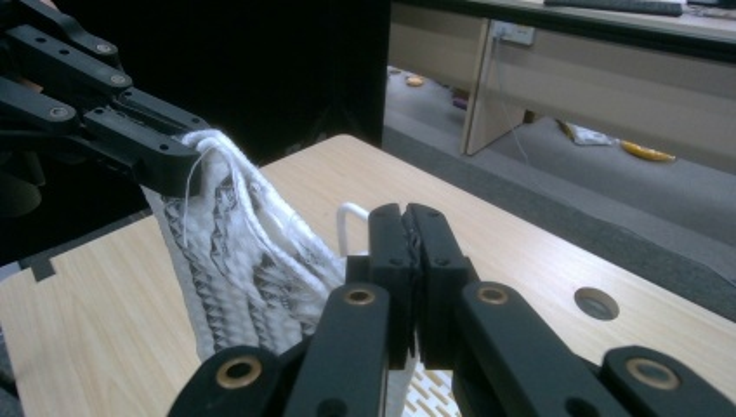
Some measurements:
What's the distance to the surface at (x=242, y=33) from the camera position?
Estimated at 122 centimeters.
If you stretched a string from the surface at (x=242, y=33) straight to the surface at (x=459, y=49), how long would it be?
It comes to 97 centimeters.
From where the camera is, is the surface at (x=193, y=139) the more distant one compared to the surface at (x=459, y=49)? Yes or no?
no
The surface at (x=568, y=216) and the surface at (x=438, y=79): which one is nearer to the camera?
The surface at (x=568, y=216) is closer to the camera.
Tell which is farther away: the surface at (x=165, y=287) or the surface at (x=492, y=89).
That would be the surface at (x=492, y=89).
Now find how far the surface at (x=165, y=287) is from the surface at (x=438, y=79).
Roughly 170 centimeters in a straight line.
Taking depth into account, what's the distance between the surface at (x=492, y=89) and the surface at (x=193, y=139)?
175 centimeters
